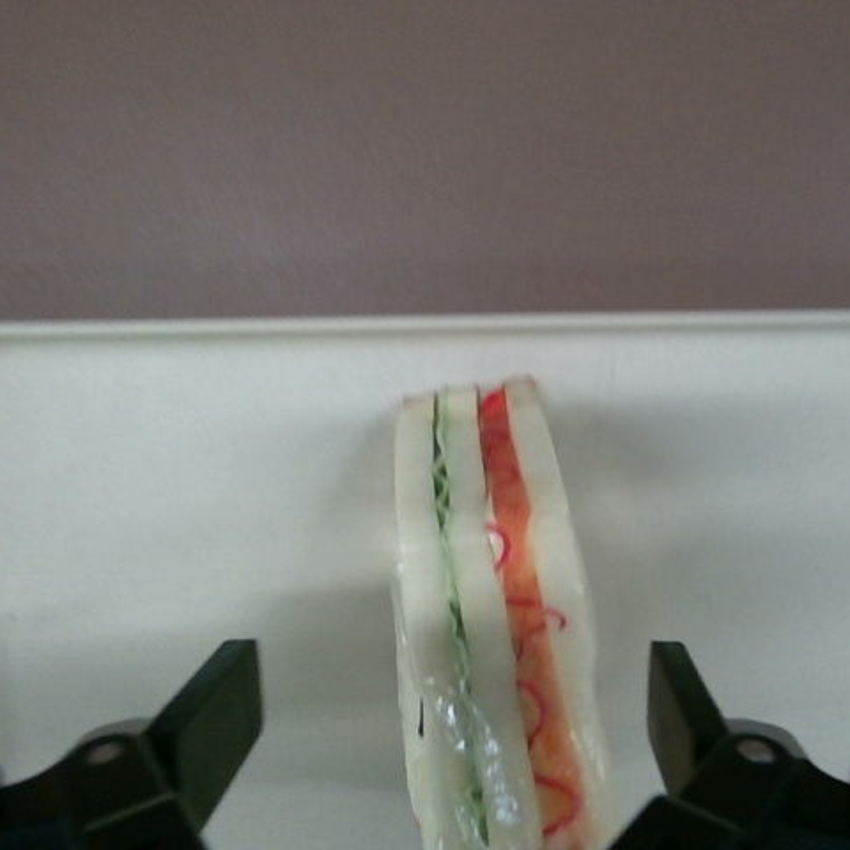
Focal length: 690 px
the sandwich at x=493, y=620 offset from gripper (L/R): right by 0.008 meters
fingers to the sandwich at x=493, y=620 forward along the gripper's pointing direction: 0.015 meters
